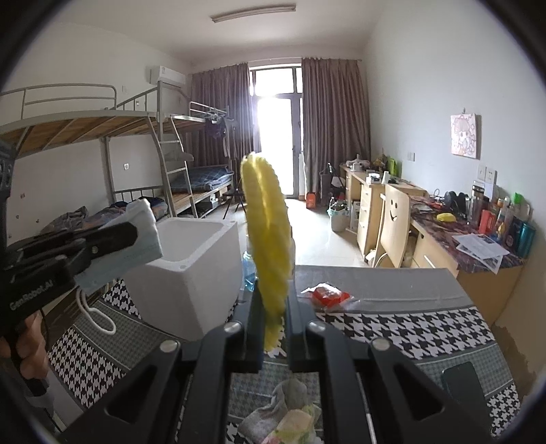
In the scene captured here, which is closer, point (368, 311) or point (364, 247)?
point (368, 311)

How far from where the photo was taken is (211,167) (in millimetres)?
3514

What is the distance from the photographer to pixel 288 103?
327.6 cm

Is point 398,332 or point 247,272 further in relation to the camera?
point 247,272

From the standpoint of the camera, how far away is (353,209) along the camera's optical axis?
2372mm

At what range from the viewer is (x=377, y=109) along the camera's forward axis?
249.9cm

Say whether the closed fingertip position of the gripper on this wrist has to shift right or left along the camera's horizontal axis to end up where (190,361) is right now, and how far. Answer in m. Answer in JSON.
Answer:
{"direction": "left", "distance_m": 0.030}

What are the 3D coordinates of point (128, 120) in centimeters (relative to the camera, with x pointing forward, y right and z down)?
(135.2, -131.8, -101.6)

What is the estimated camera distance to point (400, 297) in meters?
0.380

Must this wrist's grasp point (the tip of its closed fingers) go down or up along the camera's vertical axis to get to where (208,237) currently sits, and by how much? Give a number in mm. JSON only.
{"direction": "up", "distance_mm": 27}

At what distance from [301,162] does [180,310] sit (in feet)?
12.109

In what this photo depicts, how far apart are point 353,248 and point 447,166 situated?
4.227 feet

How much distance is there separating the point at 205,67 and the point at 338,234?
389.6cm

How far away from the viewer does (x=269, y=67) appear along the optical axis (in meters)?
2.996

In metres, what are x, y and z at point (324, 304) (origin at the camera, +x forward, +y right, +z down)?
(0.374, 0.098, 0.137)

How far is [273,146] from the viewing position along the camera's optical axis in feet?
11.896

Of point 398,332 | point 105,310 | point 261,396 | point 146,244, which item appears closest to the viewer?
point 146,244

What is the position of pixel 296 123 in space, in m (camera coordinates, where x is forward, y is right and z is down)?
(3.385, 0.422, -1.970)

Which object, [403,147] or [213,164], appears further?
[213,164]

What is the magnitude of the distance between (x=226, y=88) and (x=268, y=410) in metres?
4.186

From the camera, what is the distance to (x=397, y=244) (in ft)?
3.303

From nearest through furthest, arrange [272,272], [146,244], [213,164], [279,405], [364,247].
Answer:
[272,272] → [146,244] → [279,405] → [364,247] → [213,164]

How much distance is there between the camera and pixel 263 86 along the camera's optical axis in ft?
10.477

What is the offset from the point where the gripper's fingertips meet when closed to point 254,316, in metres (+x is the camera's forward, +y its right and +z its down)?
(-0.047, -0.009, -0.002)

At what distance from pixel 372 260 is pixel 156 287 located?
1.698 metres

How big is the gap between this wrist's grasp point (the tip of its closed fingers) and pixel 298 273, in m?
0.378

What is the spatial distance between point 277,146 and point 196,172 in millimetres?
1541
